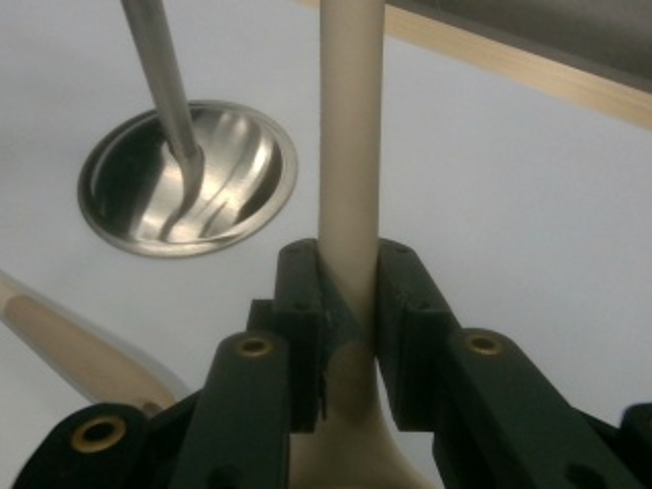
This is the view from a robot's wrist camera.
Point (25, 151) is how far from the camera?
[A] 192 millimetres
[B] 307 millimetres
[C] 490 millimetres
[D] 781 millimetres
[B] 307 millimetres

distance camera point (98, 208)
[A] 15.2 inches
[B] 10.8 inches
[B] 10.8 inches

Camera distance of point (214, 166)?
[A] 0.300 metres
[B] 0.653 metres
[A] 0.300 metres

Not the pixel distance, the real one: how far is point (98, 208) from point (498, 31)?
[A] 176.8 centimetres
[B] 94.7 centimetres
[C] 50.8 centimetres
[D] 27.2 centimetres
[A] 176.8 centimetres

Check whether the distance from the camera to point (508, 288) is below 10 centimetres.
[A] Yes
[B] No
[B] No

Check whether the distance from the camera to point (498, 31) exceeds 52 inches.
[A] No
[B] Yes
[B] Yes

